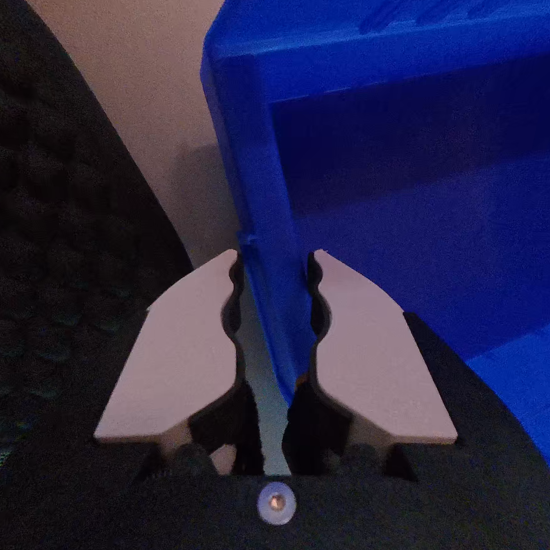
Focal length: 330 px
The point at [311, 164] appears at a camera distance of 6.7 inches.
As the crow flies, the point at [24, 302] to the point at [119, 183] is 2.3 inches.
From the viewpoint of this photo, the point at [24, 302] is 5.0 inches away.
